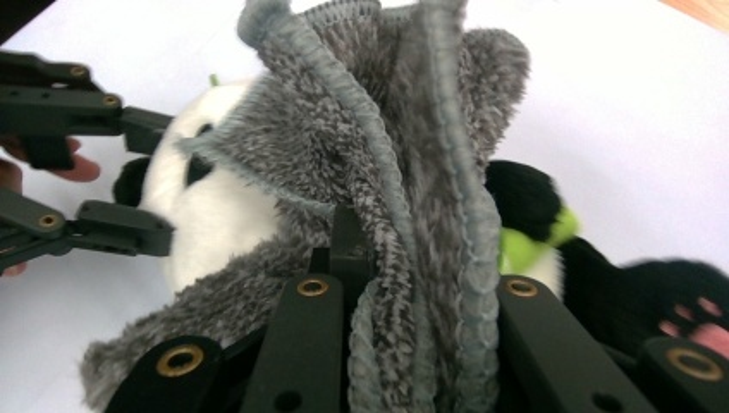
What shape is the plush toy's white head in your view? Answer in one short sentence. It is rounded.
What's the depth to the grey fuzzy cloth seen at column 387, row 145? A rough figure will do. 9 cm
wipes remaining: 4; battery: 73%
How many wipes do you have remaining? 4 wipes
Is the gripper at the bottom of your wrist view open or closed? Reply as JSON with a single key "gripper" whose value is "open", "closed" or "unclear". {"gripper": "unclear"}
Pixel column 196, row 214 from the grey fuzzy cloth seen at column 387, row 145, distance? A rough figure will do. 10 cm
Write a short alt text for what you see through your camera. Grey cloth over a panda plush, with black grippers
